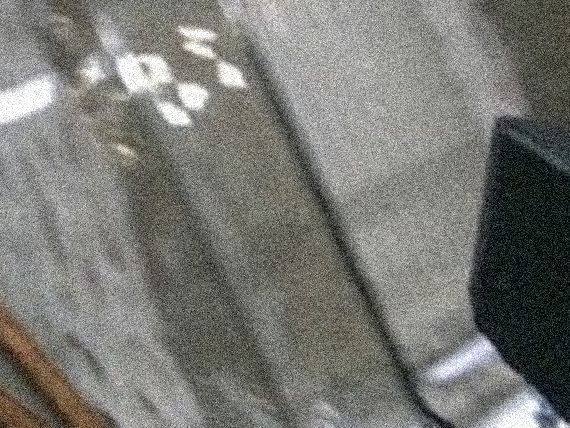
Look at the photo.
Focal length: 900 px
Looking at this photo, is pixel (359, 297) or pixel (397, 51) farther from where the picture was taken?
Pixel (397, 51)

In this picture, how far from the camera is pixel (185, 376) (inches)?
Approx. 7.4in

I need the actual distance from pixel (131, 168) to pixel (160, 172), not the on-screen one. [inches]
Approx. 0.4in

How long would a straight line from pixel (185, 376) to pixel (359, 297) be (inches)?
Approx. 1.5in

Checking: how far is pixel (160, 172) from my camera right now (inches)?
Approx. 6.7in

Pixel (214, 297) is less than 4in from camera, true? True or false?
False

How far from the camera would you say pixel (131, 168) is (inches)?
Approx. 6.9in

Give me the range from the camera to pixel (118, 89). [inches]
Approx. 6.7in

